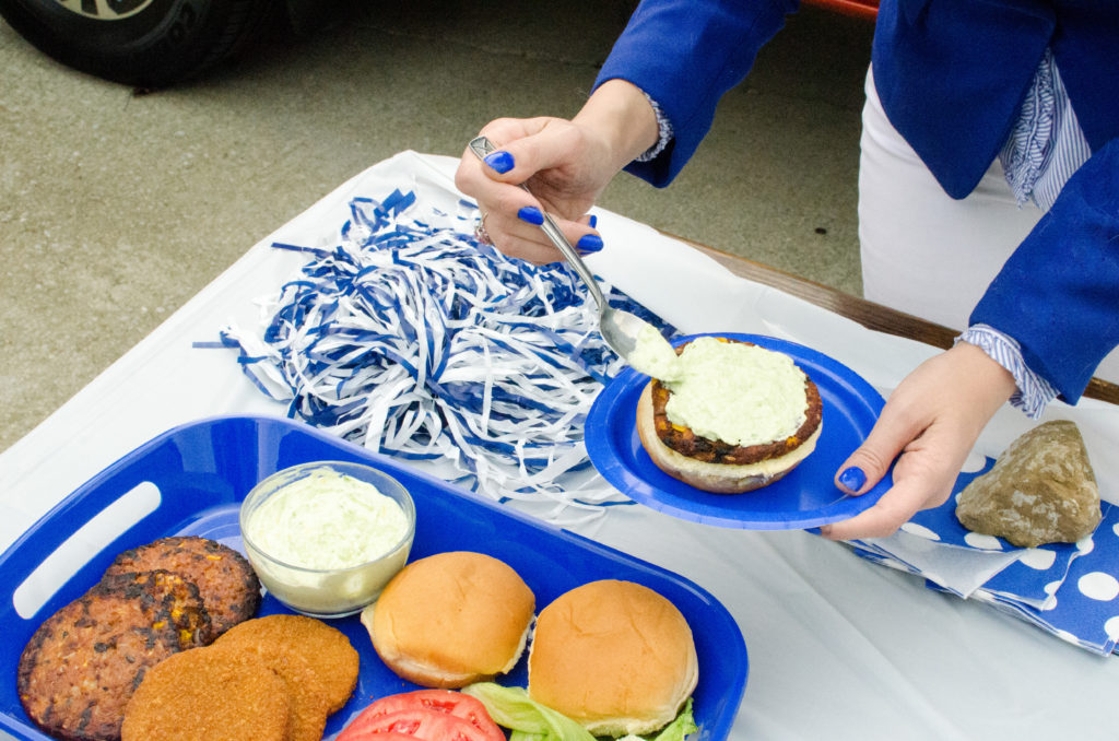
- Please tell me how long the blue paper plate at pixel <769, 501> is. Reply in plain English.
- 6.7 inches or so.
